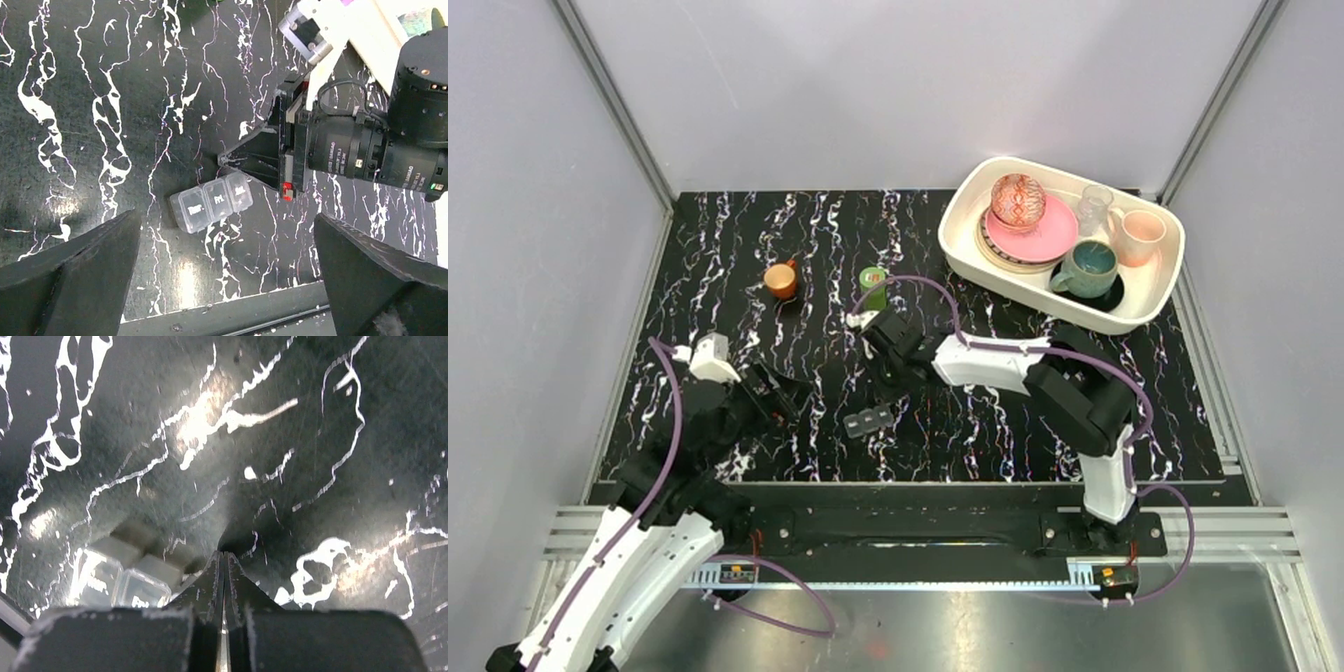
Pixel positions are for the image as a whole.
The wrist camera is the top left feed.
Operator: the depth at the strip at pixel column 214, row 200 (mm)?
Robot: Depth: 322 mm.
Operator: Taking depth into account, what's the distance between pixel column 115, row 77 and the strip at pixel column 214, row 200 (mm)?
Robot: About 146 mm.
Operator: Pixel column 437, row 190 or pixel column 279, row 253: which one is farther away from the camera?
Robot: That's pixel column 279, row 253.
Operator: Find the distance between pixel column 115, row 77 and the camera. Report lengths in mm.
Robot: 297 mm from the camera.
